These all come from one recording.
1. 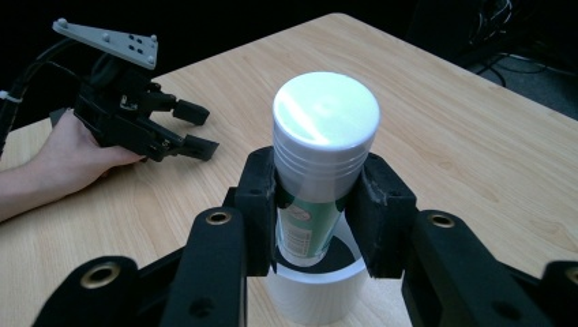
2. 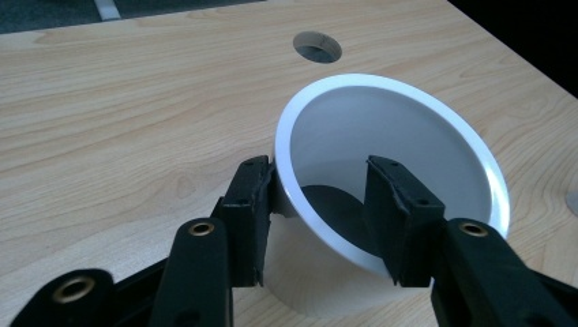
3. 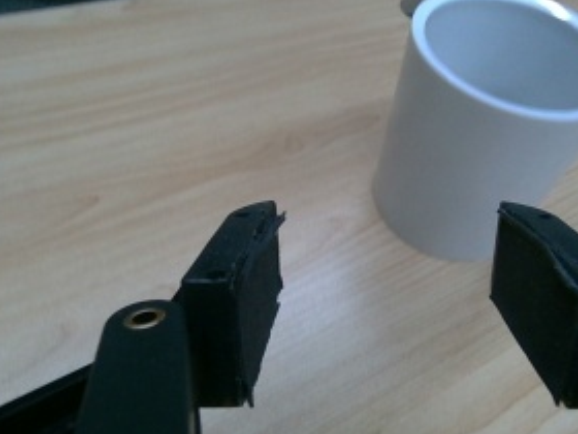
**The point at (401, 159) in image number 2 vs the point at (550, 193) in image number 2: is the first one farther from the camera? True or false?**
False

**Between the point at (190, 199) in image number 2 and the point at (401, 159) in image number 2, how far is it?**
12.4 cm

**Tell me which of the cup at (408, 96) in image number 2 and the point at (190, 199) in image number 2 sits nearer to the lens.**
The cup at (408, 96) in image number 2

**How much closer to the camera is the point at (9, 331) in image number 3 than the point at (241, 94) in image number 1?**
23.0 cm

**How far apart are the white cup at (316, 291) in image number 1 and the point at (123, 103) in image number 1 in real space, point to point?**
24.0 cm

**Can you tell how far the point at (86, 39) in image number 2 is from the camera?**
24.0 cm

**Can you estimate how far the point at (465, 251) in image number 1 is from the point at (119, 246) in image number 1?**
29.5 cm

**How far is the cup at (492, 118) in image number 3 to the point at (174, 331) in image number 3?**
12.6 cm

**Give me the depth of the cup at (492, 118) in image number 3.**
14.5 cm

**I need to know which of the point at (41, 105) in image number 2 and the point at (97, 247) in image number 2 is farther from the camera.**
The point at (41, 105) in image number 2

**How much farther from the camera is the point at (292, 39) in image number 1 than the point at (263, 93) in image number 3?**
23.9 cm

